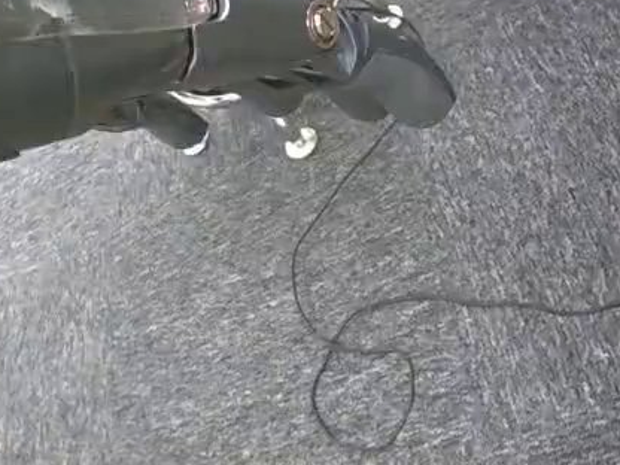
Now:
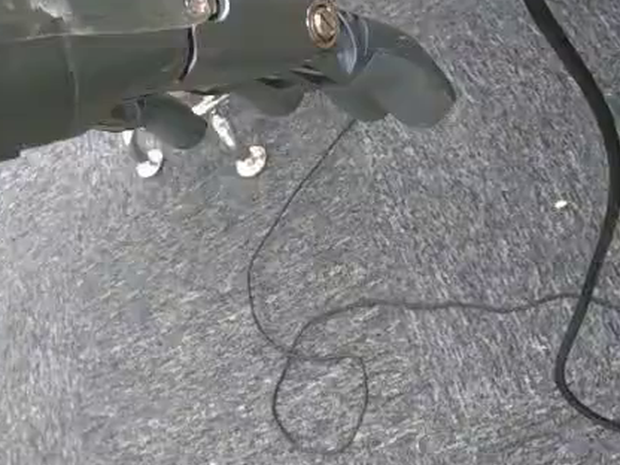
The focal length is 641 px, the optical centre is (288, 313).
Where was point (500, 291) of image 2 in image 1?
[561, 292]
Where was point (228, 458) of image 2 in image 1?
[263, 447]
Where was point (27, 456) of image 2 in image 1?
[57, 431]
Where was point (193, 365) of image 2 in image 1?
[230, 350]
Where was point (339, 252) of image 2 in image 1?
[389, 242]
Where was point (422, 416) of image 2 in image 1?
[470, 418]
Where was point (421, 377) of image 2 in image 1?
[470, 378]
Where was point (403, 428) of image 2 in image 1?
[448, 429]
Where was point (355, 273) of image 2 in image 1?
[405, 265]
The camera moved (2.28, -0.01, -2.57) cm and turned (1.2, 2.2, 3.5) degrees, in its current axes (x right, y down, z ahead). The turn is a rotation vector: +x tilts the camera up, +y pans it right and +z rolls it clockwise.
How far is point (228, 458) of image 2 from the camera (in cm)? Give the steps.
In image 1: (263, 447)
Lens distortion: small
With the camera's turn undone = (263, 447) rotated by (-1.2, -2.2, -3.5) degrees = (247, 463)
Shift in x = 247 − 228 = 19 px
Pixels from centre = 247 − 288 = -41 px
Depth = (focal length × move right − pixels from centre × move ahead) ÷ shift = (641 × 2.28 − (-41) × (-2.57)) ÷ 19 = (1461.48 − 105.37) ÷ 19 = 1356.11 ÷ 19 = 71.4 cm
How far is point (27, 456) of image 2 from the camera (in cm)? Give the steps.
In image 1: (57, 431)
Lens distortion: small
With the camera's turn undone = (57, 431) rotated by (-1.2, -2.2, -3.5) degrees = (36, 462)
Shift in x = 36 − 27 = 9 px, too small to triangulate
Depth by eye ≈ 87.6 cm
